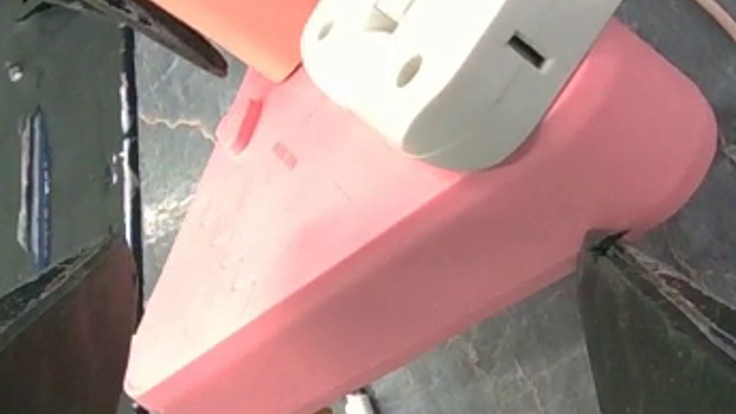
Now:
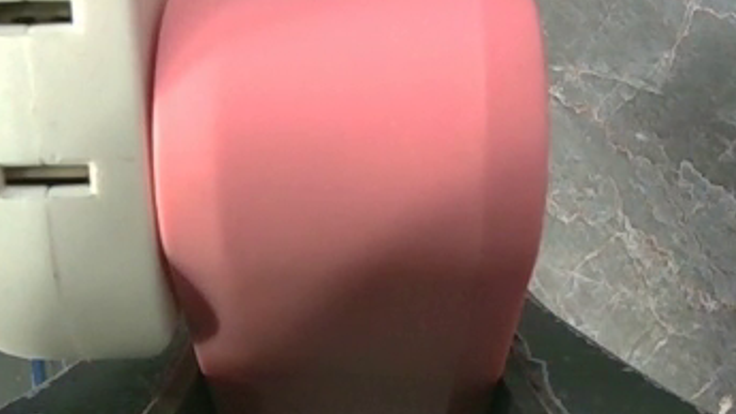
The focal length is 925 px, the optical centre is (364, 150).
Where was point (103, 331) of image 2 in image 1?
moved
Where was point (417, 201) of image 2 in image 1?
moved
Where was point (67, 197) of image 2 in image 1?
moved
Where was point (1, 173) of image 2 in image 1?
moved
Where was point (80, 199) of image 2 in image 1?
moved
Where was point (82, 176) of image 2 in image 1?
moved
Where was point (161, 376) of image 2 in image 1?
on the gripper
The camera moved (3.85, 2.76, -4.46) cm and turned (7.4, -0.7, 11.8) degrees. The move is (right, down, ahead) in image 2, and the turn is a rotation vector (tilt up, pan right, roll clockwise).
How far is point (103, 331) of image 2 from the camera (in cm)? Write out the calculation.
In image 1: it moved, so can't triangulate
Estimated depth ~ 7.7 cm
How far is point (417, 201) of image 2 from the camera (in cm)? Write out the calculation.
In image 1: it moved, so can't triangulate
Estimated depth ~ 7.0 cm
